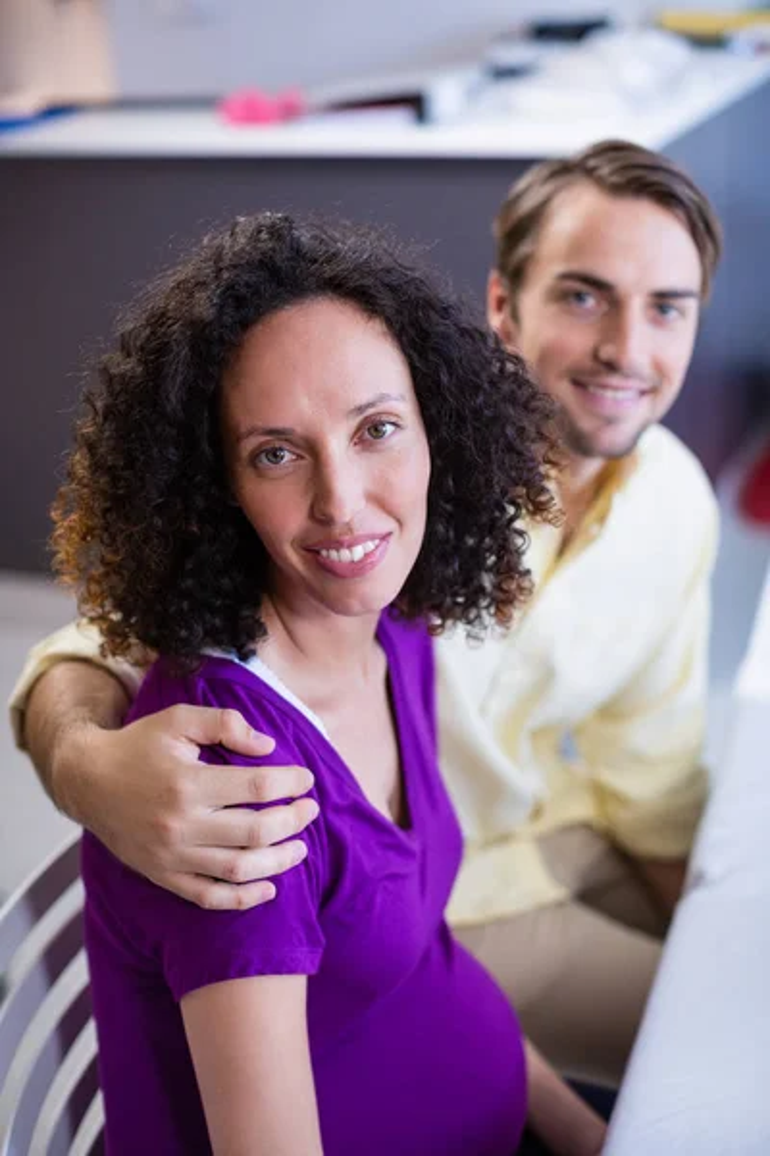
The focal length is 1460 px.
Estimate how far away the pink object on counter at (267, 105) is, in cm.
253.7
